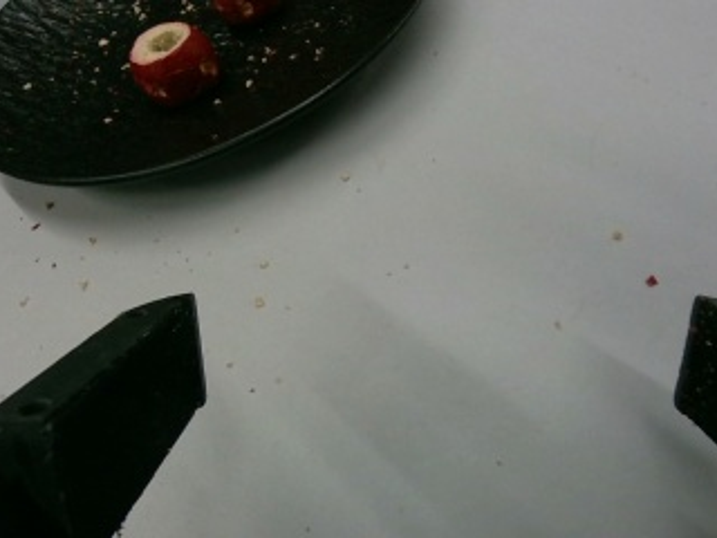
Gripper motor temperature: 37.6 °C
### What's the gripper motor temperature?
The gripper motor is at 37.6 °C.

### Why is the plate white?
It isn't; the plate is black.

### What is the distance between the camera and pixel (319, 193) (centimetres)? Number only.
16.3

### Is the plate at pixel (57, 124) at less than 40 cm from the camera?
yes

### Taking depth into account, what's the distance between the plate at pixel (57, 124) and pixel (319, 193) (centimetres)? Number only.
11.4

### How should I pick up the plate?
Grip it by the rim and keep it level so nothing rolls off.

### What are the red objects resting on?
They're on the plate.

